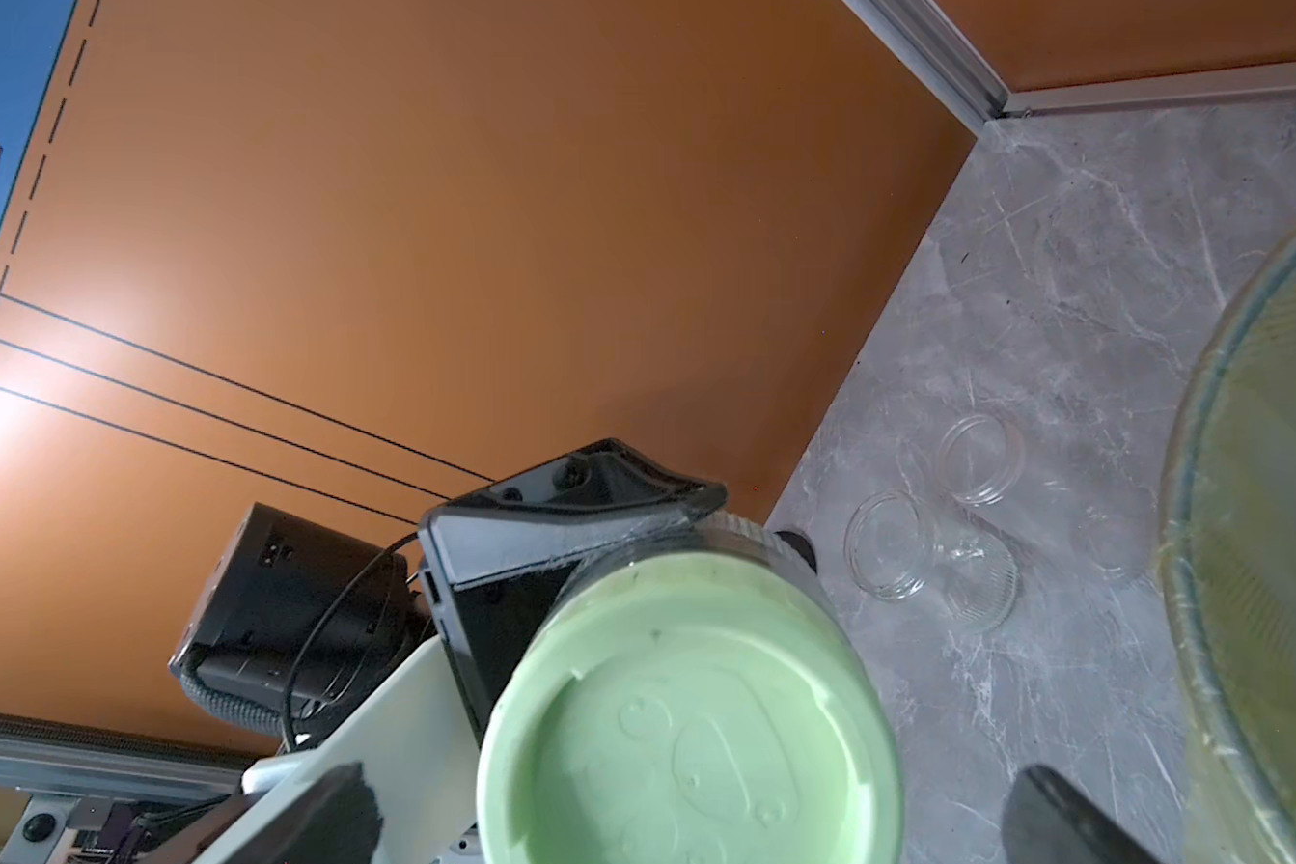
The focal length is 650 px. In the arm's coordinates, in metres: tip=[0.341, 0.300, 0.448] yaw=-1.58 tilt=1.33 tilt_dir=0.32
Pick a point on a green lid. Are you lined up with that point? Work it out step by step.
Green lid: pixel (690, 800)
Spot straight below the gripper: (872, 839)
Error right in the picture ~ -0.022 m
Error up in the picture ~ 0.006 m
Picture right, in the arm's axes = (cos(yaw), sin(yaw)) = (cos(-1.58), sin(-1.58)) = (-0.009, -1.000)
Picture up, in the arm's axes = (-sin(yaw), cos(yaw)) = (1.000, -0.009)
Move = error right * picture right + error up * picture up = -0.022 * (-0.009, -1.000) + 0.006 * (1.000, -0.009) = (0.006, 0.022) m
New position = tip + move = (0.341, 0.300) + (0.006, 0.022) = (0.347, 0.322) m
Length of the move = sqrt(0.006**2 + 0.022**2) = 0.023 m
Lined up (within 0.02 m)? 0.023 >= 0.02, so no
